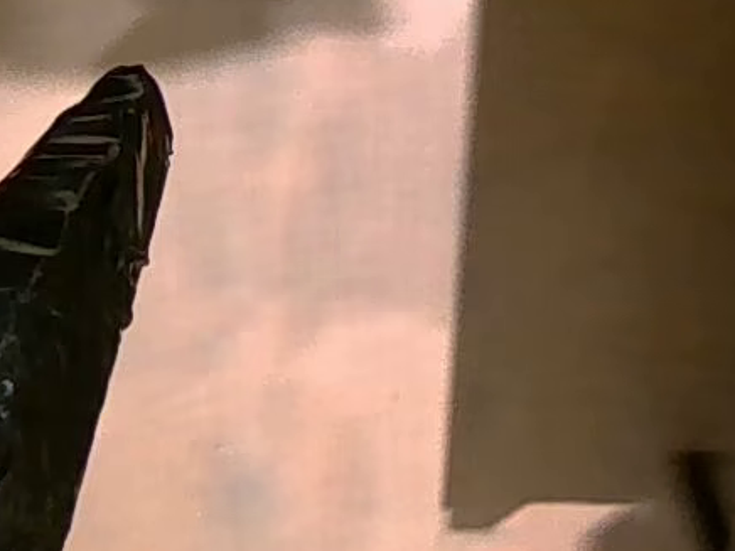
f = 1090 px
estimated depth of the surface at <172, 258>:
18.5 in
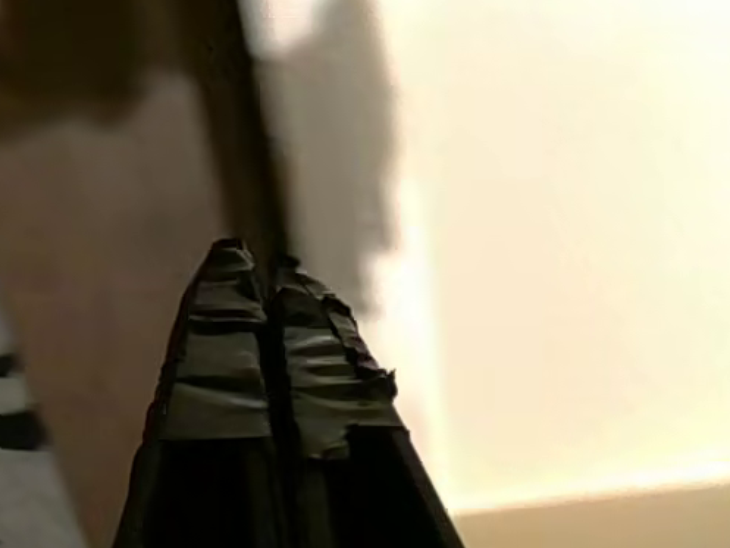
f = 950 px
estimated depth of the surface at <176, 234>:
27.8 in
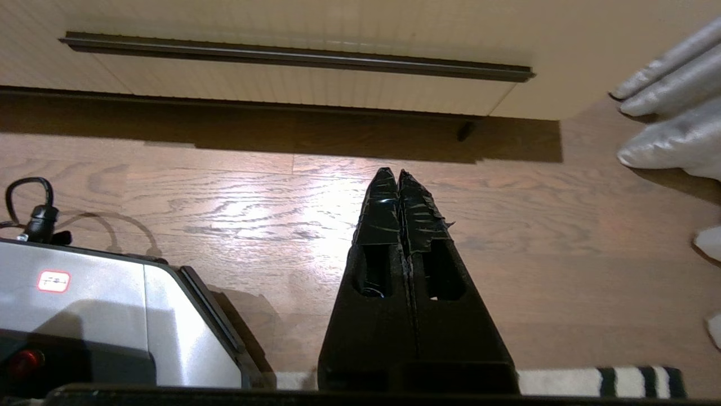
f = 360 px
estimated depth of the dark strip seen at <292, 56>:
18.0 in
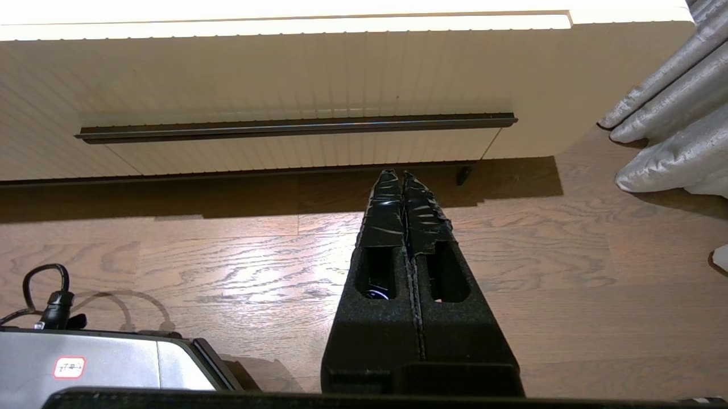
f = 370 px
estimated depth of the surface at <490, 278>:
27.7 in
